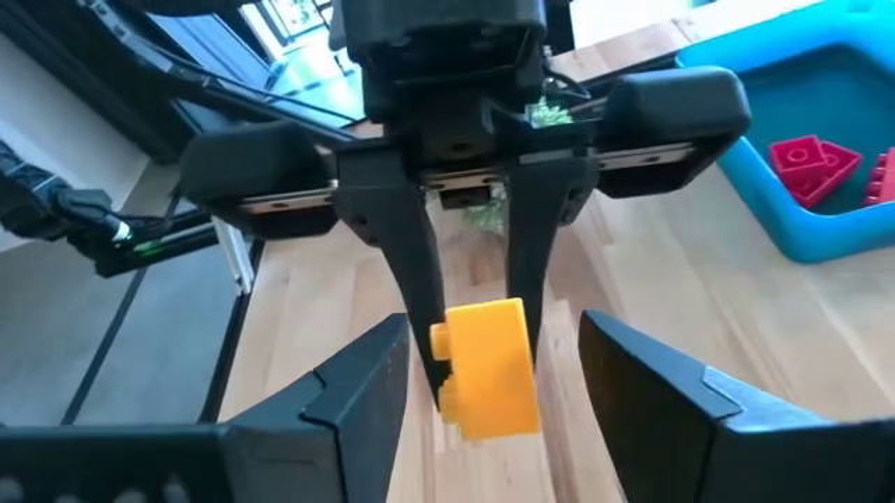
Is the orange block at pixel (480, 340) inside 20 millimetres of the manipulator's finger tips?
Yep.

